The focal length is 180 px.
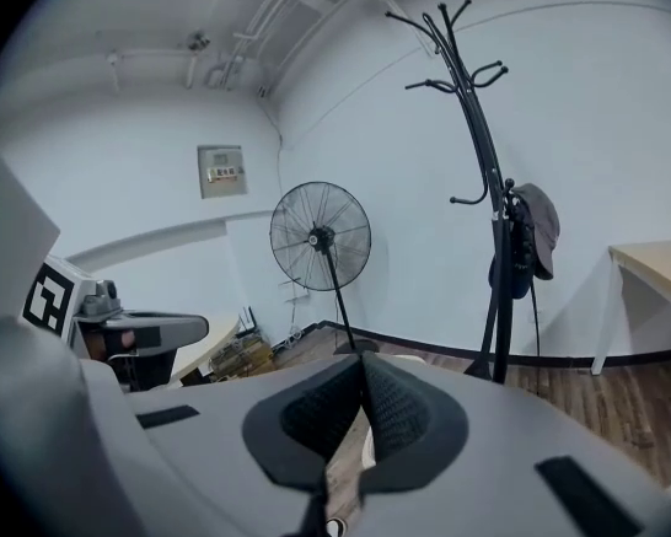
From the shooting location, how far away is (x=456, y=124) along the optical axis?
76.6 centimetres

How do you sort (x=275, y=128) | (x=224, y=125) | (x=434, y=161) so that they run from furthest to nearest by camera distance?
(x=275, y=128) > (x=224, y=125) > (x=434, y=161)

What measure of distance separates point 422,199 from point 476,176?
1.189ft

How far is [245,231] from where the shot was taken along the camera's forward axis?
1894mm

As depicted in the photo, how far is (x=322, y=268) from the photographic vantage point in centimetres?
148.1

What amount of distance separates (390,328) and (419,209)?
3.439ft

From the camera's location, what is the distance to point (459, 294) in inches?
41.66

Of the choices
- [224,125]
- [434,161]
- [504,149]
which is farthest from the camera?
[224,125]

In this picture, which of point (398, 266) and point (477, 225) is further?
point (398, 266)

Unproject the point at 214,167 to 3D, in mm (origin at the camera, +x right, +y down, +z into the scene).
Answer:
(-1262, -1004, 1623)

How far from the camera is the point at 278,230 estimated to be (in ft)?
4.36

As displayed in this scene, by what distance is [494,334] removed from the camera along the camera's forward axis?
919mm

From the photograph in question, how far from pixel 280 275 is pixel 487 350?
6.599ft

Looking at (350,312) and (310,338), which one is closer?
(350,312)

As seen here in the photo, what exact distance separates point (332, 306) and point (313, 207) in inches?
49.88

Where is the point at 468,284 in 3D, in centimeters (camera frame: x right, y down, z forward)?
(83.0, 10.8, 99.5)

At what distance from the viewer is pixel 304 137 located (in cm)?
170.2

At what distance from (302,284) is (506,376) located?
1.55m

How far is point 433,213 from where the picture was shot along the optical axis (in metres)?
1.05

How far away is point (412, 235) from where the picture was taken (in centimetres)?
120.0

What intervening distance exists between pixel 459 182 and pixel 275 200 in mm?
1835

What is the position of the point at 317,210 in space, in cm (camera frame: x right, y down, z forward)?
(-13.6, -42.4, 134.2)

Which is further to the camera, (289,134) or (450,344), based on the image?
(289,134)
